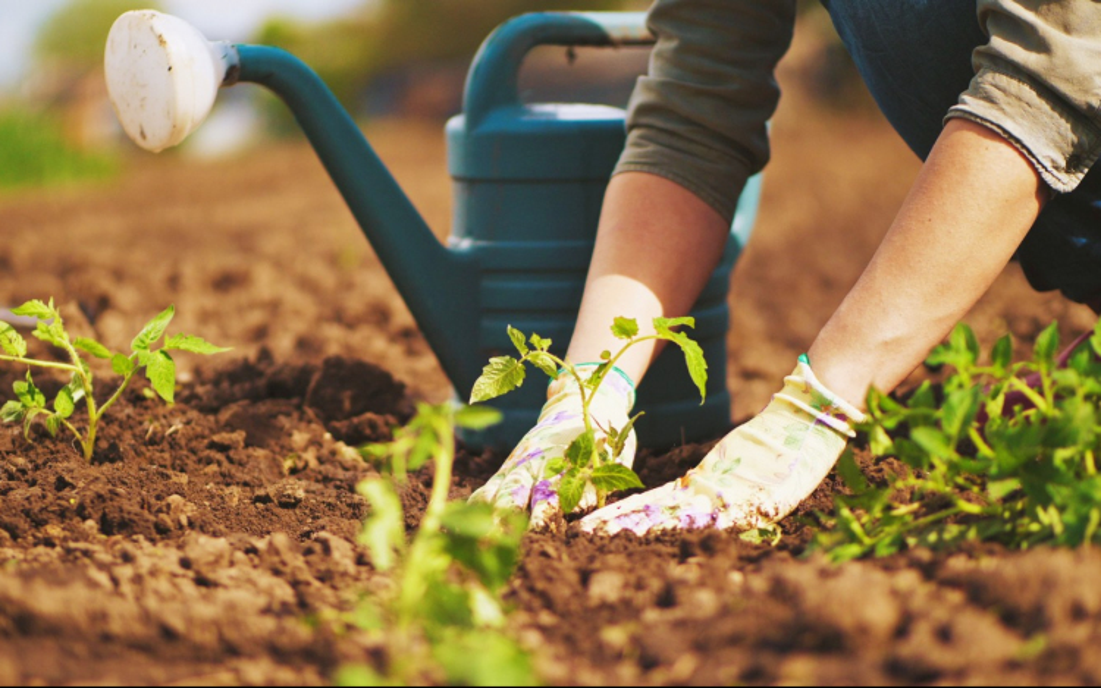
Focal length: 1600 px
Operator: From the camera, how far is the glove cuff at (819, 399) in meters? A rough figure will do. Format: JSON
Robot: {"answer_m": 1.1}
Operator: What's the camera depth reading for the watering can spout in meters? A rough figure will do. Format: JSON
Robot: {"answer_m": 1.4}
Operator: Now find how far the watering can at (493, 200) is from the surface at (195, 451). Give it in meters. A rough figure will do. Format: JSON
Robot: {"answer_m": 0.3}
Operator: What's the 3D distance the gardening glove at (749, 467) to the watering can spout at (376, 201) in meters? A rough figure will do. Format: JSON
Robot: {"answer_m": 0.5}
